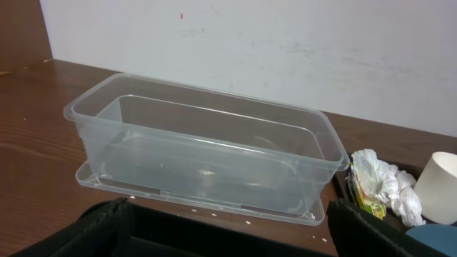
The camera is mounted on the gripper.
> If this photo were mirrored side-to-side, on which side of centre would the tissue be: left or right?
Left
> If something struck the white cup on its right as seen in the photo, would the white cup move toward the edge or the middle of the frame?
The middle
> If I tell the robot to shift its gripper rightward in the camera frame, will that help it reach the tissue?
Yes
